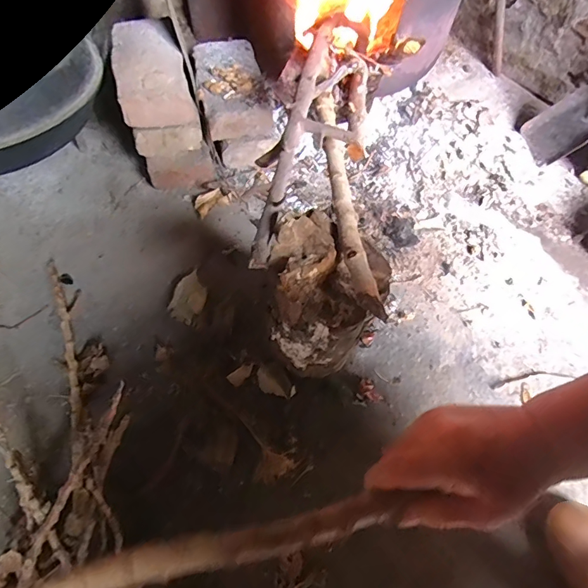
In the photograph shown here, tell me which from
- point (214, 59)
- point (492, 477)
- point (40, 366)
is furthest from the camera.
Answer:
point (214, 59)

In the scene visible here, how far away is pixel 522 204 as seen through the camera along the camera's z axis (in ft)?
2.635

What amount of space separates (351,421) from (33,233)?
600 mm

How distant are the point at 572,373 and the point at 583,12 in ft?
2.204

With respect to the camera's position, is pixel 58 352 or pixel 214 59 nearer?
pixel 58 352

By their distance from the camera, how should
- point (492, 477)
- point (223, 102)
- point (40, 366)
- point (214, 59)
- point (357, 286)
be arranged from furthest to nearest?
point (214, 59) → point (223, 102) → point (40, 366) → point (357, 286) → point (492, 477)

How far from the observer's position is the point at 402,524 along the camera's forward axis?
0.993 feet

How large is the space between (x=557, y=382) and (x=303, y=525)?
51.2 centimetres

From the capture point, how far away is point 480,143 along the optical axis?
0.868 m

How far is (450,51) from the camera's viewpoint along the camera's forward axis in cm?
102.2

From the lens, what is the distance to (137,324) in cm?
63.3

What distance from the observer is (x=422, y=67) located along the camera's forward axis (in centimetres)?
67.7

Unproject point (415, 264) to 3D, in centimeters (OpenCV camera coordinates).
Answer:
(20.6, -5.0, 71.8)

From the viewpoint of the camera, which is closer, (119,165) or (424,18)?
(424,18)

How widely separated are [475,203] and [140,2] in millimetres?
849

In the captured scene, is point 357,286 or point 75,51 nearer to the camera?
point 357,286

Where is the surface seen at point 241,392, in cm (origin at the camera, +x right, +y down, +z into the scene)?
(-7.3, 13.7, 58.8)

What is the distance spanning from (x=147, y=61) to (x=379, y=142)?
45.1 centimetres

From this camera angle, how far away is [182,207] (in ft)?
2.456

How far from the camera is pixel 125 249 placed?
2.310 ft

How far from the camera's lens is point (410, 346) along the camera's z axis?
2.116 feet

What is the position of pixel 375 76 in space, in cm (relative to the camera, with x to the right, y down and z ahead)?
(12.4, -33.2, 64.6)

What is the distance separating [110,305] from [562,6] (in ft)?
3.247
